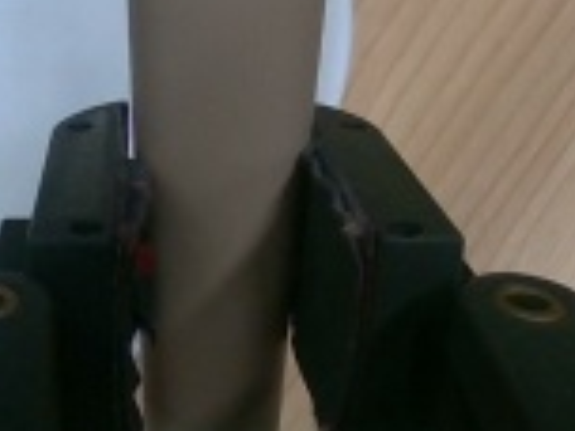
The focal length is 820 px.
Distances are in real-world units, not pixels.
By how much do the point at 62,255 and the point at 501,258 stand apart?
0.143 meters

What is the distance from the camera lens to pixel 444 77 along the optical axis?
214mm

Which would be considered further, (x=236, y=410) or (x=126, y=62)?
(x=126, y=62)

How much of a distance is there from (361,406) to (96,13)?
14.7cm

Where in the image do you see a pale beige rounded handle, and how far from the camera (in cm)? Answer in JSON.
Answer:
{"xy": [221, 73], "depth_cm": 8.0}

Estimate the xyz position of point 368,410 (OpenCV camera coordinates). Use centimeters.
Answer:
(0.7, 1.9, 8.5)

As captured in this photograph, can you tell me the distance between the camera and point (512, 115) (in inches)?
8.35

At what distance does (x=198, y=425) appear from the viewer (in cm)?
10.3

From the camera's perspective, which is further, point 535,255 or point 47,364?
point 535,255

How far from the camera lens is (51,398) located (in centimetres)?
6.1

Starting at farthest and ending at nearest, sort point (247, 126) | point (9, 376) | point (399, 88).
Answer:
point (399, 88) → point (247, 126) → point (9, 376)

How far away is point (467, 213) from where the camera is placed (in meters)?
0.202

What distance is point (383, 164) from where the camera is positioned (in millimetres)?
92

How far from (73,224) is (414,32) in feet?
0.520

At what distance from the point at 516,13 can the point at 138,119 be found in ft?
0.531

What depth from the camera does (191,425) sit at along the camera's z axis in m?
0.103

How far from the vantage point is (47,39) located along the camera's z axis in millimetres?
197

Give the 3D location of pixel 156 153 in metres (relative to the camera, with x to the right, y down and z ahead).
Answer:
(-0.014, -0.006, 0.085)
